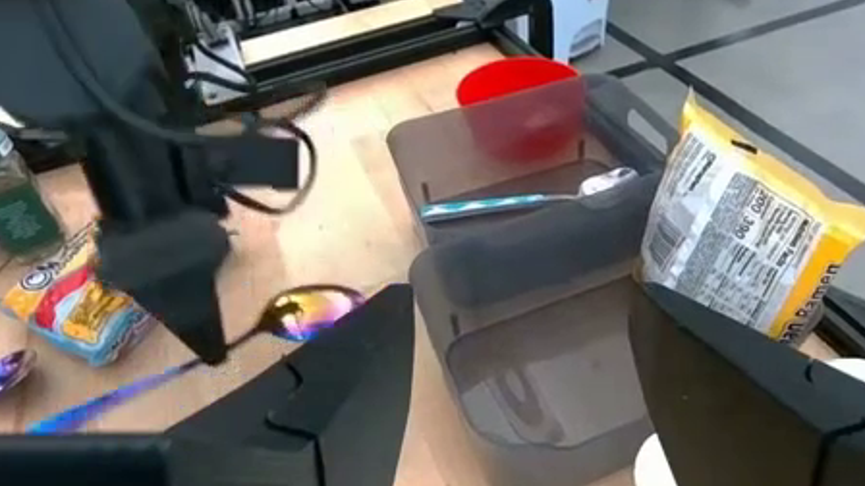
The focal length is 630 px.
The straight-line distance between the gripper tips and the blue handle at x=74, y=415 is 41.3 cm.
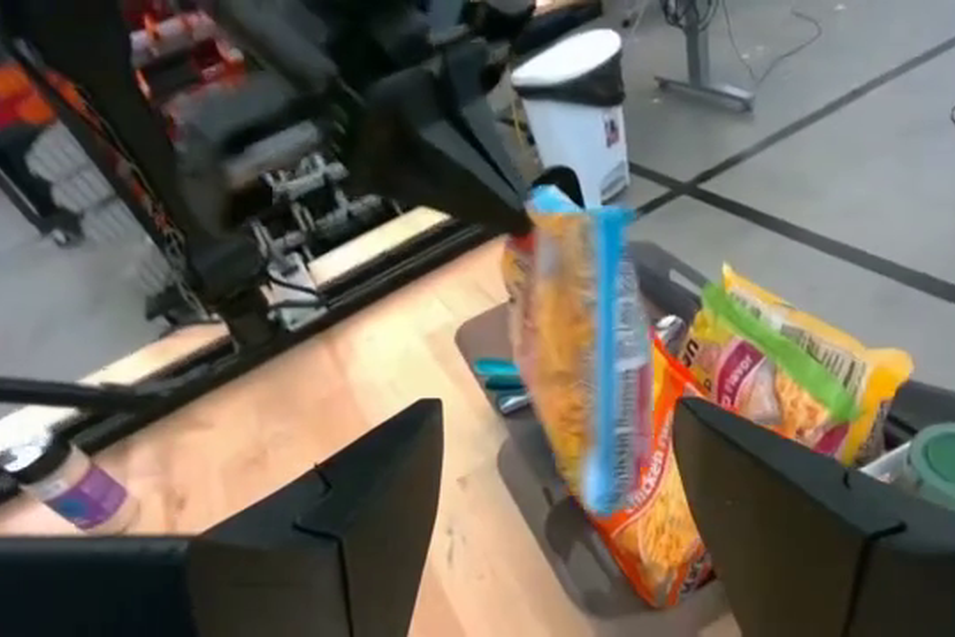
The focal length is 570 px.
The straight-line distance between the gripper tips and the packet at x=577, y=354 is 10.9 cm.
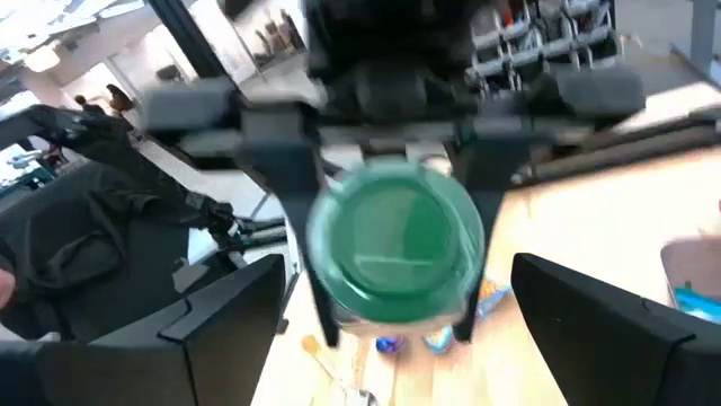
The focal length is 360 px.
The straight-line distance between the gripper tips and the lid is 1.8 cm.
